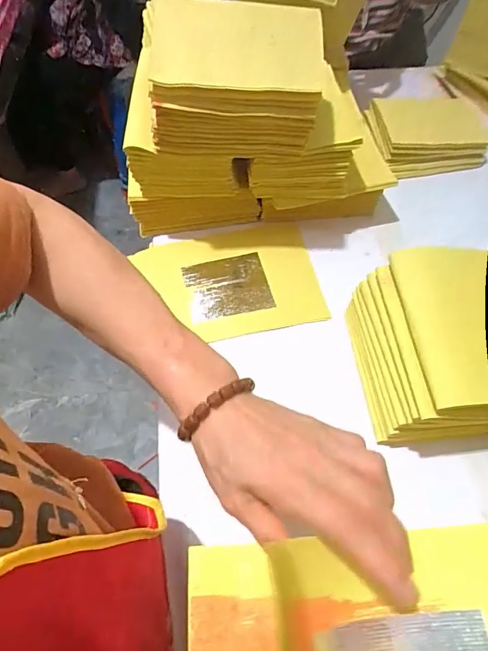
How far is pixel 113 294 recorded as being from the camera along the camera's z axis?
295 mm

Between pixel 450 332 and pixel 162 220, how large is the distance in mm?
376

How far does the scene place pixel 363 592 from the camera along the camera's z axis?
238mm

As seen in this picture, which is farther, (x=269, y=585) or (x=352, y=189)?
(x=352, y=189)

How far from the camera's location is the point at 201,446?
0.819 ft

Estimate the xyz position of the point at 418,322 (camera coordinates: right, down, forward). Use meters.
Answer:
(0.182, -0.004, 0.442)

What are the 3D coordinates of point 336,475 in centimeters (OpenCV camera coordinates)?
(5.0, 8.1, 23.0)

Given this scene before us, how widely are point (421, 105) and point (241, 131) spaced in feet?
1.427

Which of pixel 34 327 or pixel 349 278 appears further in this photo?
pixel 34 327

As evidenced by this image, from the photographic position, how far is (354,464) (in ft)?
0.779

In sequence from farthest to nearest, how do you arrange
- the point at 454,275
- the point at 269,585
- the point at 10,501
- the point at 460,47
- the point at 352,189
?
the point at 460,47, the point at 352,189, the point at 454,275, the point at 269,585, the point at 10,501

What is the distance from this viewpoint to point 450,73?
79.4cm

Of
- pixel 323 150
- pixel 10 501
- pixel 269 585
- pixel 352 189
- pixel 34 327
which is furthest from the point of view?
pixel 34 327

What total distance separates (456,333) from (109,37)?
1.490 meters

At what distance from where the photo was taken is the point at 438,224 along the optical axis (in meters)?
0.685

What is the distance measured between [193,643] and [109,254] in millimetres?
241

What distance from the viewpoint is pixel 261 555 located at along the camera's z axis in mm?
250

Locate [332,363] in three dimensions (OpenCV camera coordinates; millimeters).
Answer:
(110, 47, 527)

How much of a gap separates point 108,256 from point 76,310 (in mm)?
45

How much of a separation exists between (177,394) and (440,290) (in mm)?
303

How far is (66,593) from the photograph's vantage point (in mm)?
178

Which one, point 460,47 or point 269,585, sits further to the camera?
point 460,47

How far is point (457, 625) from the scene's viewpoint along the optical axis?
0.234 meters
